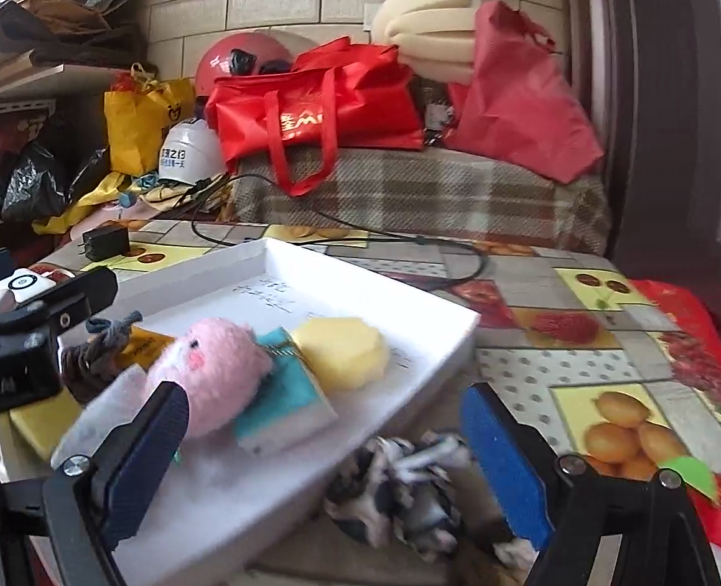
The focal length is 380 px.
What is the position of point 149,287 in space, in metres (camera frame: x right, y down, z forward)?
(-0.191, -0.004, 0.312)

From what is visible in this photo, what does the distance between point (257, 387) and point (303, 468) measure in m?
0.05

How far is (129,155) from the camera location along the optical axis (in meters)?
0.76

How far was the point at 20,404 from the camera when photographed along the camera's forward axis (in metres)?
0.08

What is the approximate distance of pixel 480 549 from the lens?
13.7cm

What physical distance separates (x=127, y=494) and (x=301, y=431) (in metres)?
0.13

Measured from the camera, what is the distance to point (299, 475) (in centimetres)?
18.6

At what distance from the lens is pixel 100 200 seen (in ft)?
2.50

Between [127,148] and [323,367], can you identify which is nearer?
[323,367]

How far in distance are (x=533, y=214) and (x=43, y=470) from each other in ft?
2.34

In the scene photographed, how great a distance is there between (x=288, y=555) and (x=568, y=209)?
2.149 feet

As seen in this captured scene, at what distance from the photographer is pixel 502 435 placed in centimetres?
9.0

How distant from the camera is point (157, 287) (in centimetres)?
31.8

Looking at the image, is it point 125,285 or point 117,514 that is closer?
point 117,514

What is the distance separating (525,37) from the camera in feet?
1.90

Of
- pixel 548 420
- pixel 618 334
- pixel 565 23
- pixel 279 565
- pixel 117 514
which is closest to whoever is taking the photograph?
pixel 117 514

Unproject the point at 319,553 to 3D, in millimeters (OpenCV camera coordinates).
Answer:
(-16, 121, 147)

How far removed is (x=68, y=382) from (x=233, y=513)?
126 mm

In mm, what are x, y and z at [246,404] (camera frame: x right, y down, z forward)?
(-57, 57, 182)

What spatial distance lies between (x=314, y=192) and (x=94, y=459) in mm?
659

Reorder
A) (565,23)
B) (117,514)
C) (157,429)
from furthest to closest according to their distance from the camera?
(565,23), (157,429), (117,514)

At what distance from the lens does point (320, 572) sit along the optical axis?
0.453ft

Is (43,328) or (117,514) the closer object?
(117,514)
